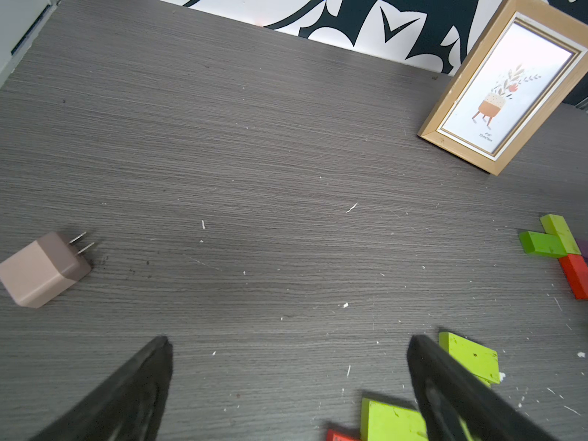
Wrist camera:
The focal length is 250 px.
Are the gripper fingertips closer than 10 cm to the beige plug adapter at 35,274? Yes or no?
no
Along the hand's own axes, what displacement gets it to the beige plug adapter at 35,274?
20.0 cm to the left, 4.3 cm down and 9.2 cm forward
